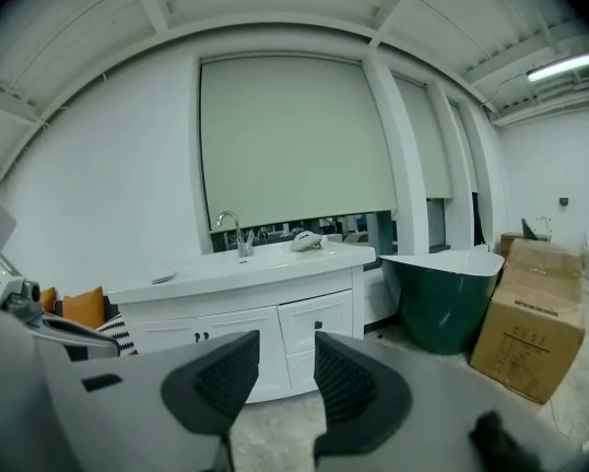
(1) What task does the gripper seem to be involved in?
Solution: Possibly tidying or cleaning a bathroom counter
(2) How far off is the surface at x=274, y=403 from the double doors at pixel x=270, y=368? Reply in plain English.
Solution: approx 365 mm
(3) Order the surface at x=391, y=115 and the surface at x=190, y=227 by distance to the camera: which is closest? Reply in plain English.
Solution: The surface at x=190, y=227, by the look of it.
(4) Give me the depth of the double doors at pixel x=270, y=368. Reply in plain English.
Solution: Close to 552 mm.
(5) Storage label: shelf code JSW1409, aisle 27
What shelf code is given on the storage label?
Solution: JSW1409
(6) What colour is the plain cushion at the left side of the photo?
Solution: The plain cushion is orange.
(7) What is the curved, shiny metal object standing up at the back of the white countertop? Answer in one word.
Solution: Faucet
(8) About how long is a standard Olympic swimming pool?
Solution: A standard Olympic swimming pool is 50 metres long.
